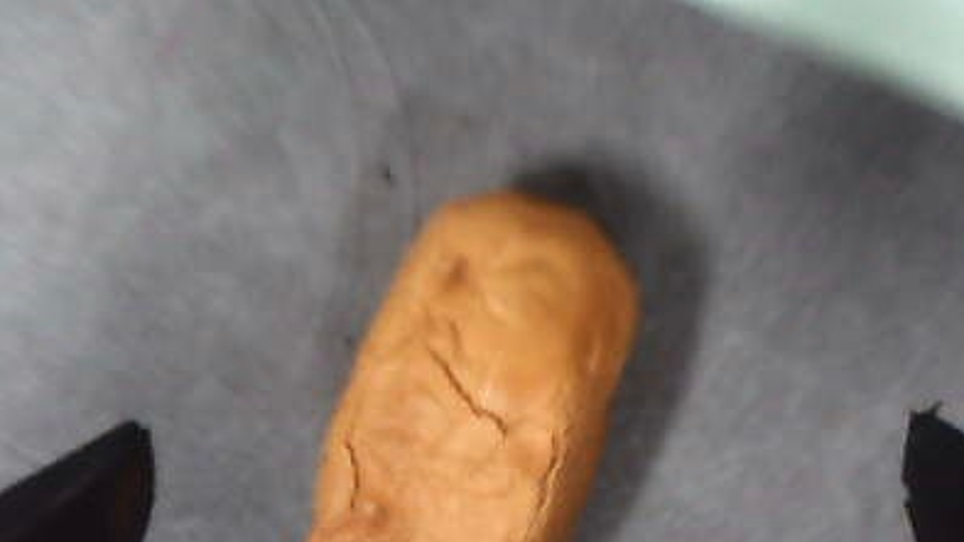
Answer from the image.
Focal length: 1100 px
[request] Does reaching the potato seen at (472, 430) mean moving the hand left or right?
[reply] Left, no doubt.
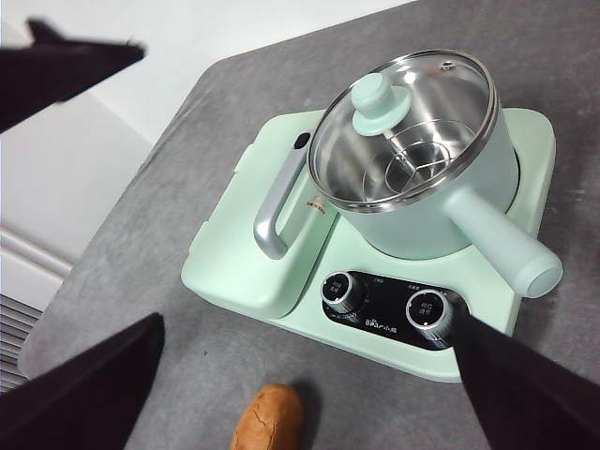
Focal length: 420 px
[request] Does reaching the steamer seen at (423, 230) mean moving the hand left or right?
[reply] Right, no doubt.
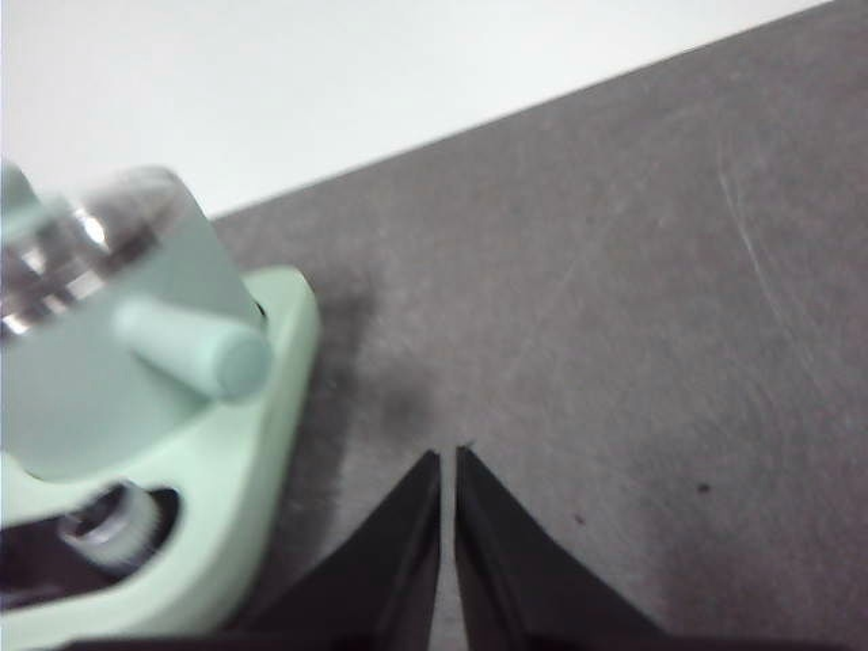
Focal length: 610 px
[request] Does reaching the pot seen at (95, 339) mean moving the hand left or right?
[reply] Left, no doubt.
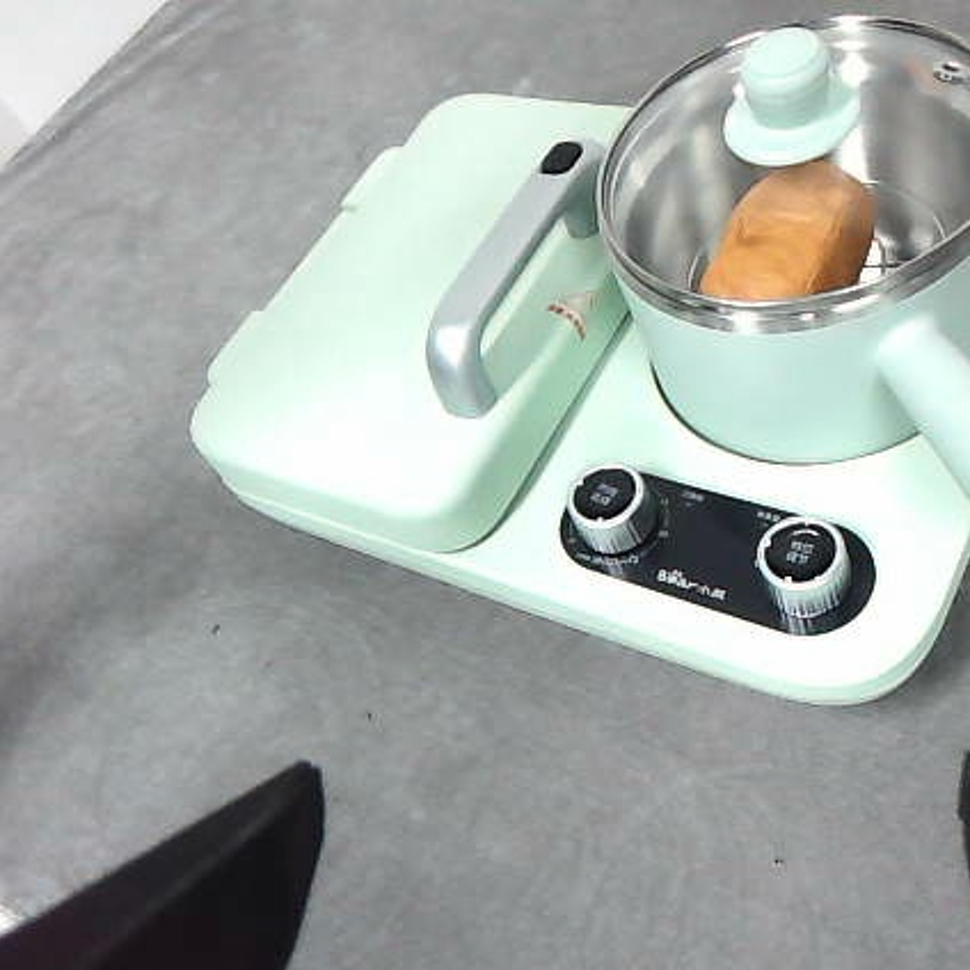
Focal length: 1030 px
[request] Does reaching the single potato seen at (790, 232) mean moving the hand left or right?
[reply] Right, no doubt.
